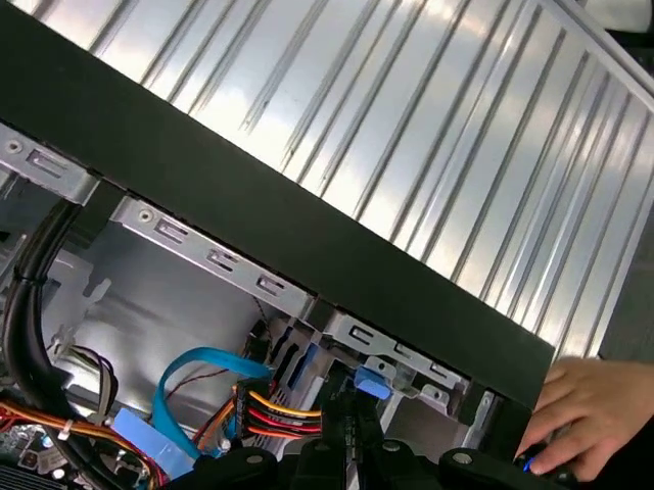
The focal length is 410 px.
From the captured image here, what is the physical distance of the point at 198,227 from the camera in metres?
0.153

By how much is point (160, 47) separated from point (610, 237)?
50.5cm

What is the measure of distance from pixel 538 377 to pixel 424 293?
8.1 cm

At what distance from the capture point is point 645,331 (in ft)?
5.078

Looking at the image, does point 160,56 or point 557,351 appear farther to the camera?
point 557,351

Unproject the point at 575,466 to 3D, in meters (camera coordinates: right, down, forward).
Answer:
(0.241, 0.210, 0.387)

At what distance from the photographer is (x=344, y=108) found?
361mm

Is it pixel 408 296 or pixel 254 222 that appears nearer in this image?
pixel 254 222

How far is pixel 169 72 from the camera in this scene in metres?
0.313

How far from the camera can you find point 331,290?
0.557ft

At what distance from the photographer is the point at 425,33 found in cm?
38.8

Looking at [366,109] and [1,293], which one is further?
[366,109]

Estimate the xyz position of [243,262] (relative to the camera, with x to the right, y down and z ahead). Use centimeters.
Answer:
(-3.3, 0.5, 16.2)

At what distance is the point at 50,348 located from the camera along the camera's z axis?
232 mm

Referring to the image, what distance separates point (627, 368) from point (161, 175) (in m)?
0.500

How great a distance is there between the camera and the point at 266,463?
0.322 ft

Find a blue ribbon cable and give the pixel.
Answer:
(160, 402)

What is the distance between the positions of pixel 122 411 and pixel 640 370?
0.501 metres
